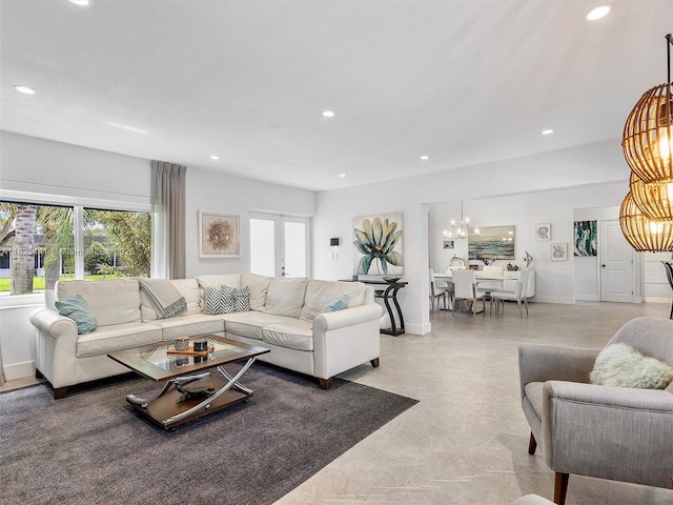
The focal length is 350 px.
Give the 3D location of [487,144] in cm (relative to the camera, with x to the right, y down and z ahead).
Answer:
(175, -125, 409)

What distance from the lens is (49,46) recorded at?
2143 mm

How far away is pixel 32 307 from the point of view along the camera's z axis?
3.91 meters

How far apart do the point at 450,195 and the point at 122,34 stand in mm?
4416

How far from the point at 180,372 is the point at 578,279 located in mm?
10052

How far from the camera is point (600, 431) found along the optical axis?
1.50 metres

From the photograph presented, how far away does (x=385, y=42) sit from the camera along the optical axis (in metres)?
2.09

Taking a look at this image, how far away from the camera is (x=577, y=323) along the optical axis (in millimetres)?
6258

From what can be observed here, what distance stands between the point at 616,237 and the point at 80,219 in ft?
36.0

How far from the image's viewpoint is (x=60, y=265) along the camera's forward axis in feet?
13.7

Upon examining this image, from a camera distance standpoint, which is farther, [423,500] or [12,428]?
[12,428]

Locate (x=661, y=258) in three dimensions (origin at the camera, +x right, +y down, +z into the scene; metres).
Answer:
(7.74, 0.14, 8.38)

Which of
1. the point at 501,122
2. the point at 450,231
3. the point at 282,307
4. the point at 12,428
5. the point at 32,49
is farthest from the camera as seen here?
the point at 450,231

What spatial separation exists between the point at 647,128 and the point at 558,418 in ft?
4.18

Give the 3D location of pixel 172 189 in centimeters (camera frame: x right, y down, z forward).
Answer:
(-226, -87, 488)

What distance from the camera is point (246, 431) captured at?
252cm

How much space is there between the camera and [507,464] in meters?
2.12

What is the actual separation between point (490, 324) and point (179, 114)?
19.0 feet

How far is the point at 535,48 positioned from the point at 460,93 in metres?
0.66

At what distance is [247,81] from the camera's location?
259cm

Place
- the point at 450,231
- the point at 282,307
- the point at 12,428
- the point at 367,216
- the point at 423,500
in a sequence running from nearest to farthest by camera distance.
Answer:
the point at 423,500 → the point at 12,428 → the point at 282,307 → the point at 367,216 → the point at 450,231

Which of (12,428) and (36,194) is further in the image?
(36,194)

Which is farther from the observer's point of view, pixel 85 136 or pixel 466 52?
pixel 85 136
